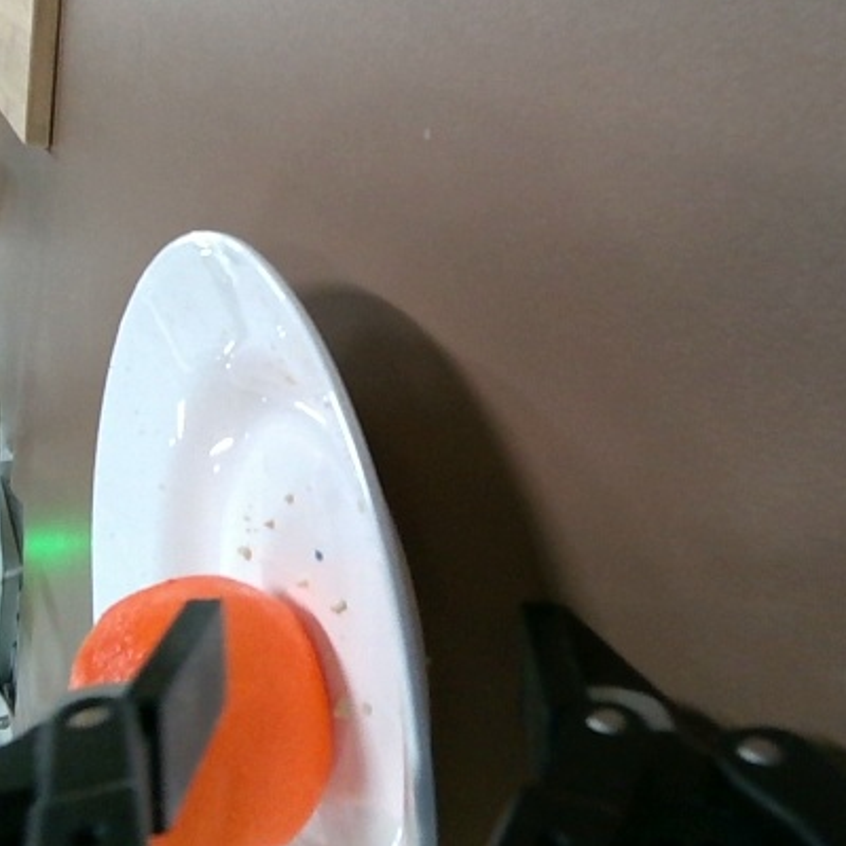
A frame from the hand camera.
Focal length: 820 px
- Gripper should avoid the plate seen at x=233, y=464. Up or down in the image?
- Down
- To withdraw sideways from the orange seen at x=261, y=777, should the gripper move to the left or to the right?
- Right
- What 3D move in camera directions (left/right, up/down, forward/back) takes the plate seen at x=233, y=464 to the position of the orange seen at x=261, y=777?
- 23 millimetres right / 61 millimetres down / 72 millimetres back
